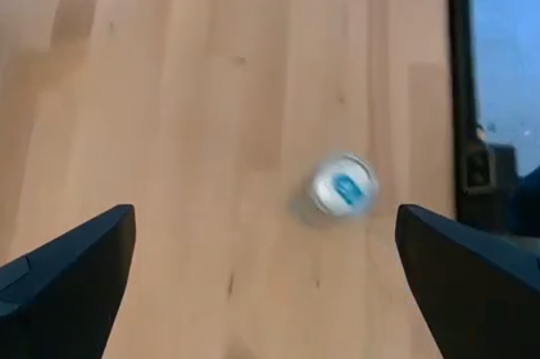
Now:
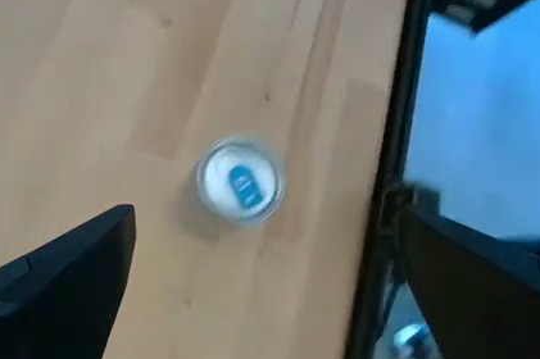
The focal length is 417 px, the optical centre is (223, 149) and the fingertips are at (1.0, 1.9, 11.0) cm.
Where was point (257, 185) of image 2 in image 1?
[356, 186]
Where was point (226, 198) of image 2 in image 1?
[336, 200]
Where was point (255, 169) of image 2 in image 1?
[352, 174]
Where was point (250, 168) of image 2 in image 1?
[348, 174]
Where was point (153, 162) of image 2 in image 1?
[262, 179]
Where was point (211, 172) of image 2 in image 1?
[319, 185]
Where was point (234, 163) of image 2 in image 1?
[334, 174]
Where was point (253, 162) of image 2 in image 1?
[348, 168]
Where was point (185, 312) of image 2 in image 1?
[315, 292]
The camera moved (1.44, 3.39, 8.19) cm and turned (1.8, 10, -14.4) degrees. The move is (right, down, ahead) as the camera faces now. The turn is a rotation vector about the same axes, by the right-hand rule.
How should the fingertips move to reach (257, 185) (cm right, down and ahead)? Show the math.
In image 1: (356, 186)
Lens distortion: small
With the camera's turn undone = (356, 186) rotated by (-1.8, -10, 14.4) degrees = (266, 220)
Disparity in y = 220 − 185 = 35 px
Pixels from centre = 220 − 149 = 71 px
Depth = (focal length × move down − pixels from centre × move ahead) ÷ disparity = (417 × 3.39 − 71 × 8.19) ÷ 35 = (1413.63 − 581.49) ÷ 35 = 832.14 ÷ 35 = 23.8 cm
Right of the camera = (x − centre x) × depth ÷ focal length = (257 − 223) × 23.8 ÷ 417 = 1.9 cm
Down from the camera = (y − centre y) × depth ÷ focal length = (185 − 149) × 23.8 ÷ 417 = 2.1 cm
Offset = (right, down, depth) − fingertips = (1.9, 2.1, 23.8) − (1.0, 1.9, 11.0) = (0.9, 0.2, 12.8) cm
Would closing now pinch that exact spot? no
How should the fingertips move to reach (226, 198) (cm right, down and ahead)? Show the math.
In image 1: (336, 200)
Lens distortion: small
With the camera's turn undone = (336, 200) rotated by (-1.8, -10, 14.4) degrees = (244, 229)
Disparity in y = 229 − 198 = 31 px
Pixels from centre = 229 − 149 = 80 px
Depth = (focal length × move down − pixels from centre × move ahead) ÷ disparity = (417 × 3.39 − 80 × 8.19) ÷ 31 = (1413.63 − 655.2) ÷ 31 = 758.43 ÷ 31 = 24.5 cm
Right of the camera = (x − centre x) × depth ÷ focal length = (226 − 223) × 24.5 ÷ 417 = 0.2 cm
Down from the camera = (y − centre y) × depth ÷ focal length = (198 − 149) × 24.5 ÷ 417 = 2.9 cm
Offset = (right, down, depth) − fingertips = (0.2, 2.9, 24.5) − (1.0, 1.9, 11.0) = (-0.8, 1.0, 13.5) cm
Would closing now pinch that exact spot? no
